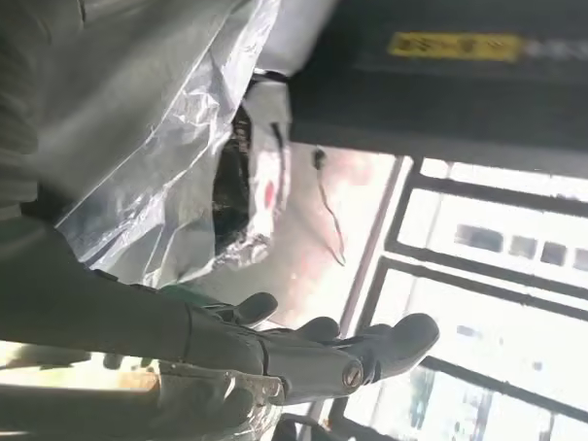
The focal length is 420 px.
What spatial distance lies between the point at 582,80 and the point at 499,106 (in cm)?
5.1

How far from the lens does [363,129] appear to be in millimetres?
302

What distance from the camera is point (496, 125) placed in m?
0.263

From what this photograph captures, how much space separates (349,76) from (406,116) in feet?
0.199

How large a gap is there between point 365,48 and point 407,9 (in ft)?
0.146

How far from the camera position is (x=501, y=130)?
260 millimetres

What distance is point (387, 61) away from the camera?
0.311 m

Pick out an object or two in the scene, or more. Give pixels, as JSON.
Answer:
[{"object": "crinkled package", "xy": [190, 158]}]

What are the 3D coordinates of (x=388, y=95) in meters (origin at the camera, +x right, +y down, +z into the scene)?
(0.069, -0.091, 0.302)

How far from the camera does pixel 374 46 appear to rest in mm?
320

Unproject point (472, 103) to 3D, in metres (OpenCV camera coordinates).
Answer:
(0.121, -0.079, 0.274)

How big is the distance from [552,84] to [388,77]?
0.110 m

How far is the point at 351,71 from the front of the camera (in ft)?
1.056

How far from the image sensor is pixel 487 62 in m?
0.280

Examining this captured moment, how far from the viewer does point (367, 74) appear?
1.031 ft
